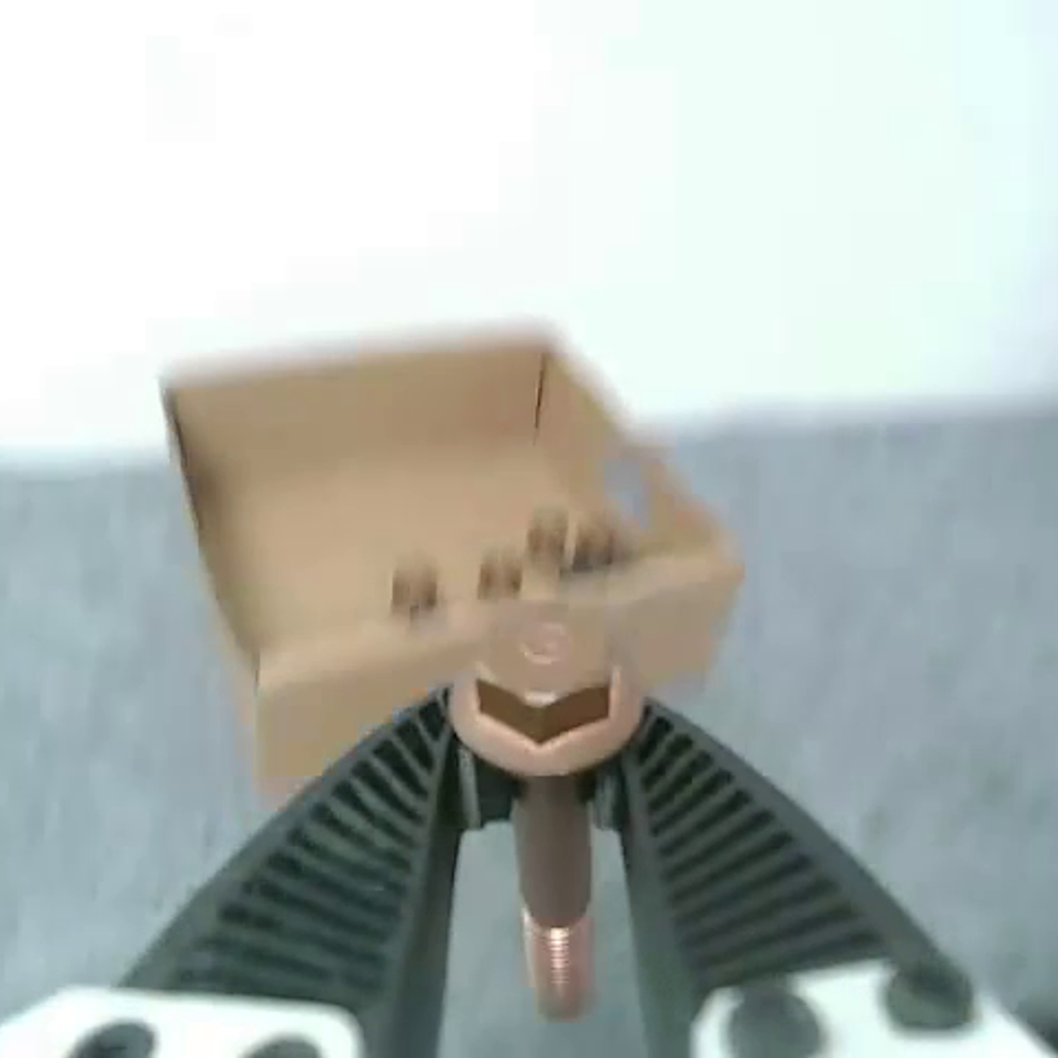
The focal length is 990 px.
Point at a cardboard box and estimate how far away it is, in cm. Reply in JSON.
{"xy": [336, 463], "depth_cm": 50.2}
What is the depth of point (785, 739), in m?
0.420
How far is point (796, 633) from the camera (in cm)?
47.1
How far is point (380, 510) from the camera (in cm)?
49.0
